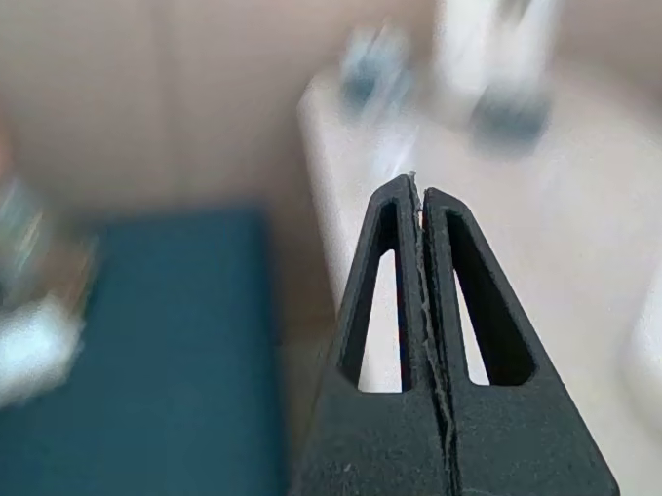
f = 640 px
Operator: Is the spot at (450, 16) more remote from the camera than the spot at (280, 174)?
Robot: Nope.
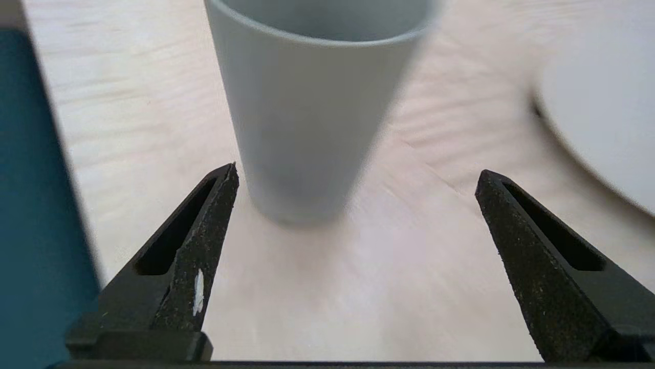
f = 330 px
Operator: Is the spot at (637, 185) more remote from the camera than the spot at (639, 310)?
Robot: Yep.
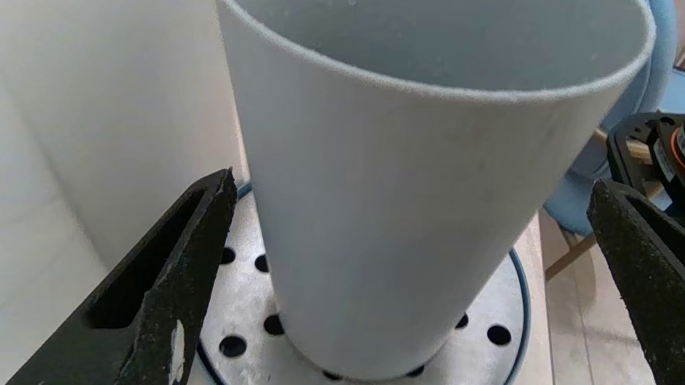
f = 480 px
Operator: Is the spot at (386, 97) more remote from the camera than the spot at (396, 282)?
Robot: Nope.
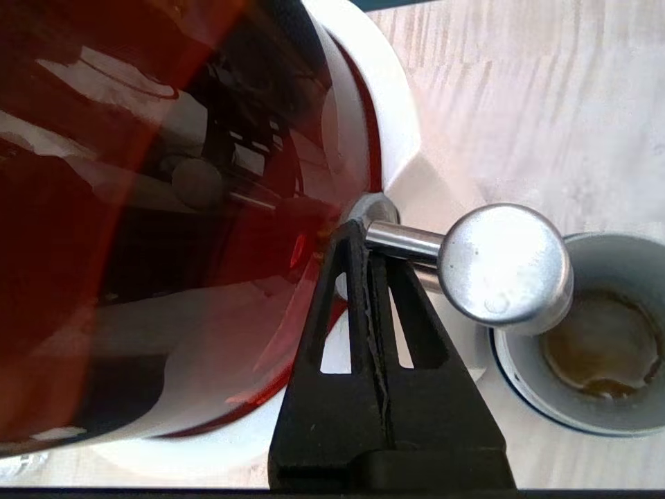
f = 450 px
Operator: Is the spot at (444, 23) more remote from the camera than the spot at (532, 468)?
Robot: Yep.
